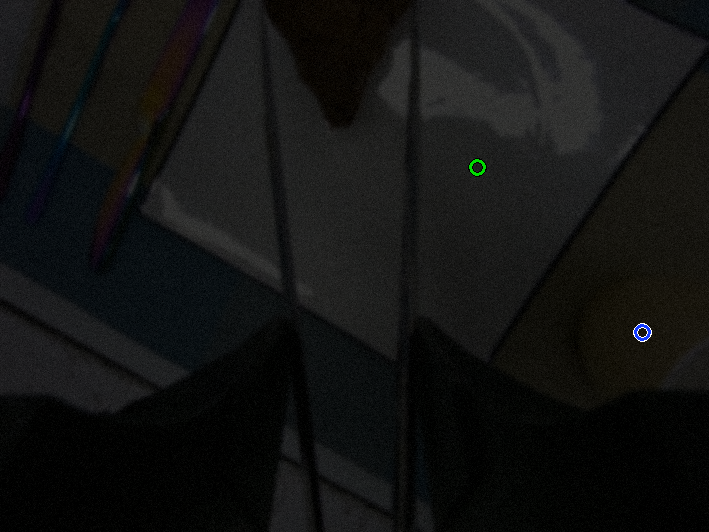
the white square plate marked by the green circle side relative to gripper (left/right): right
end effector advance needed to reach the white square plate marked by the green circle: 10.7cm
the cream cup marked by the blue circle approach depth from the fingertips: 1.4cm
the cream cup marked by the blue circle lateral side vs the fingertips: right
